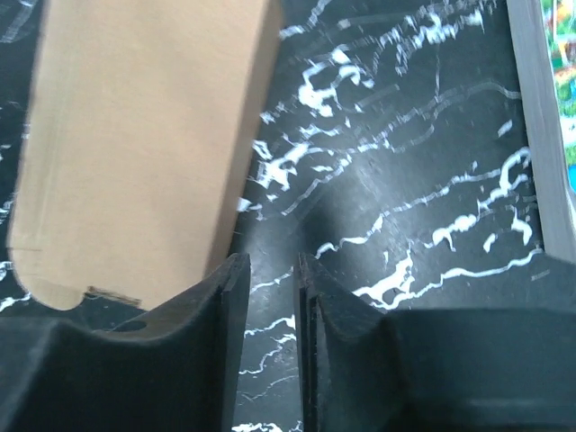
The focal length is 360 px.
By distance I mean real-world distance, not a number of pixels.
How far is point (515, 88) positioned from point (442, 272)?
118 mm

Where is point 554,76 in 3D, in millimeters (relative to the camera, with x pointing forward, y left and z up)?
(178, -135, 73)

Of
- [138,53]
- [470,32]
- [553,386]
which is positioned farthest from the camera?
[470,32]

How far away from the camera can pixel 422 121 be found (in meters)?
0.215

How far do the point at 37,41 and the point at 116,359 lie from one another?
0.283 meters

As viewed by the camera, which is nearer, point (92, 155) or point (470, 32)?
point (92, 155)

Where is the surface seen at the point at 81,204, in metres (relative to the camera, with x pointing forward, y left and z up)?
(0.188, 0.111, 0.008)

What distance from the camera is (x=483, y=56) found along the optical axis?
8.18 inches

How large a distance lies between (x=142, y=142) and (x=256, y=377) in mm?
167

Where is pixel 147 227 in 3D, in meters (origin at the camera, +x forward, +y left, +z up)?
(0.186, 0.074, -0.004)

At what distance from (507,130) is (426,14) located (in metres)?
0.085

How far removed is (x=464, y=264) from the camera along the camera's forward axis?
21.9 centimetres

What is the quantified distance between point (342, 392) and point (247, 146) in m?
0.171

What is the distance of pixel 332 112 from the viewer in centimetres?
22.0

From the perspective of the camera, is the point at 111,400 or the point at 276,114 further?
the point at 276,114

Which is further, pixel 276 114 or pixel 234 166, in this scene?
pixel 276 114

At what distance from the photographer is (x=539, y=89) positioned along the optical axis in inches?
7.44

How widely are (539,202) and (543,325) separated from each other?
0.693ft

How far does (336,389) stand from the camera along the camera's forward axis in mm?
62

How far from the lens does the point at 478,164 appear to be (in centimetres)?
21.3

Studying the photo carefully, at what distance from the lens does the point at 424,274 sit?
8.74 inches

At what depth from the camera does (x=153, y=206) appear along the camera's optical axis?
0.605ft

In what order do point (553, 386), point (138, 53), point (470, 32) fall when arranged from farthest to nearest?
point (470, 32), point (138, 53), point (553, 386)
